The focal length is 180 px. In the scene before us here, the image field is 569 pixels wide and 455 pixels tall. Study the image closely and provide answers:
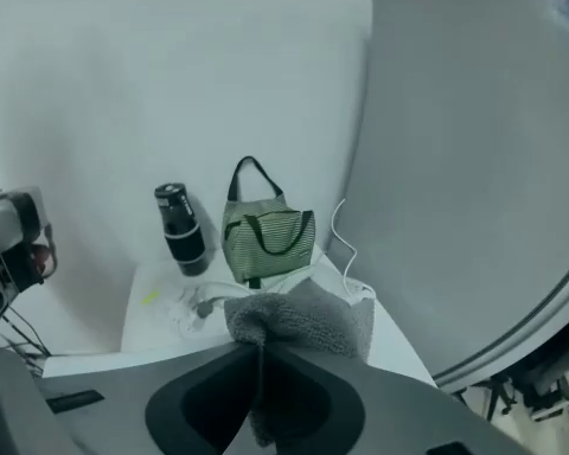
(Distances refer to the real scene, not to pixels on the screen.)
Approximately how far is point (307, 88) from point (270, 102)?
0.425 feet

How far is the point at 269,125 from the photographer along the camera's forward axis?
517 millimetres

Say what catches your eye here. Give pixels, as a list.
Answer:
- grey cloth [302,321]

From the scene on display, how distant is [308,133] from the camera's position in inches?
22.79

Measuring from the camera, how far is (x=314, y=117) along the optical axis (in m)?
0.56

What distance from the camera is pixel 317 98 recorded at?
526mm

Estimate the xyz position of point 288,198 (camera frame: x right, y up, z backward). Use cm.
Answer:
(1.6, 11.0, -67.7)

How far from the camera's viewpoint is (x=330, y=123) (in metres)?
0.59

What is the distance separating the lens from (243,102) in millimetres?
453

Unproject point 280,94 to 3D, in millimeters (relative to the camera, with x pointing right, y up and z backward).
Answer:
(-2, 398, -479)

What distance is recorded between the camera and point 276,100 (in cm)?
48.4

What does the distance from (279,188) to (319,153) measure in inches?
7.78

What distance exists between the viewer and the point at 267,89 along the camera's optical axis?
45.8 cm
